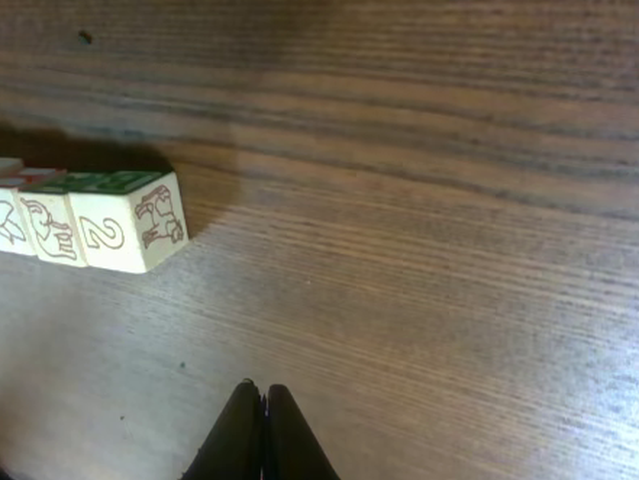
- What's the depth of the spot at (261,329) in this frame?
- Approximately 19.5 centimeters.
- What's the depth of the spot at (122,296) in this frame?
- Approximately 22.0 centimeters.
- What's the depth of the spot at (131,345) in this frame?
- Approximately 23.4 centimeters.
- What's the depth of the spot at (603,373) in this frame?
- Approximately 15.1 centimeters.
